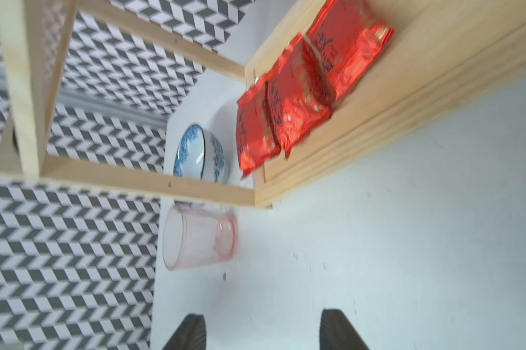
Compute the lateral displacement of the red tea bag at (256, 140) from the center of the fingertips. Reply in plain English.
0.5 in to the right.
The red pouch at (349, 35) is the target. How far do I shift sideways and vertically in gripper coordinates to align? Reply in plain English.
Move the gripper 3.0 in to the right and 3.2 in up.
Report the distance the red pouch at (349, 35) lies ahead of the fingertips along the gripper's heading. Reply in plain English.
Still 5.8 in.
